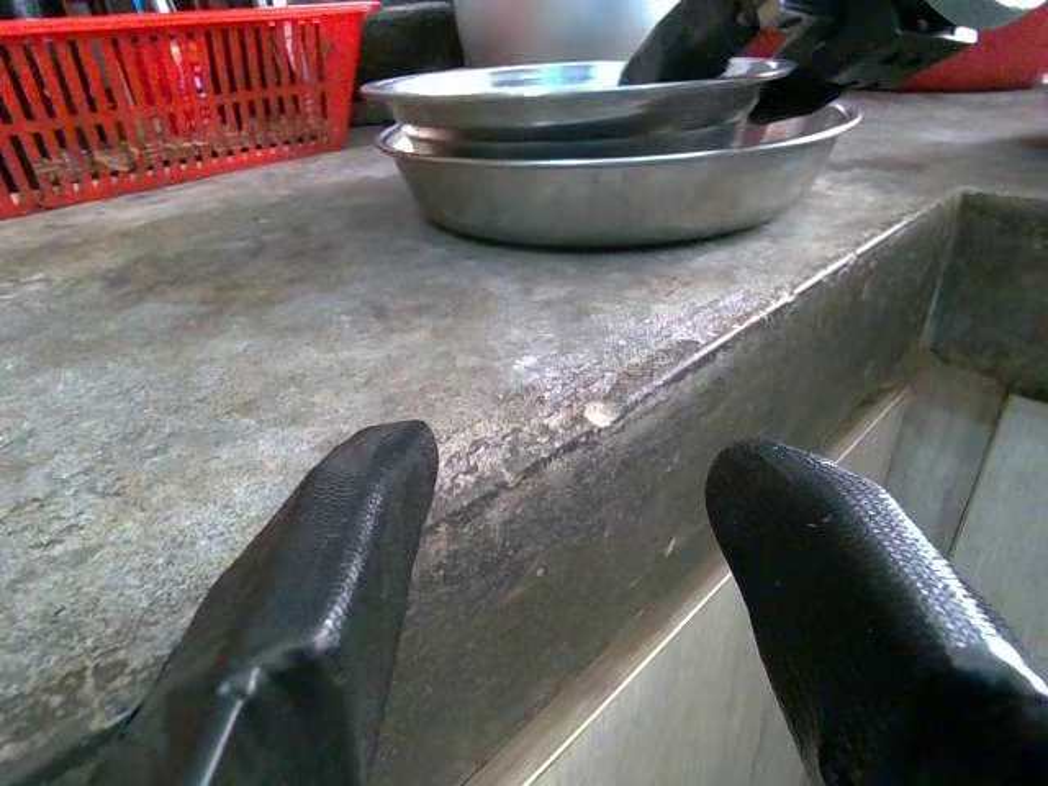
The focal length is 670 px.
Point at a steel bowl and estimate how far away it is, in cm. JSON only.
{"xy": [642, 200], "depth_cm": 20.3}
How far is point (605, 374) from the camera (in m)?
0.152
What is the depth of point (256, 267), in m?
0.236
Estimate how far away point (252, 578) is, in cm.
6.5
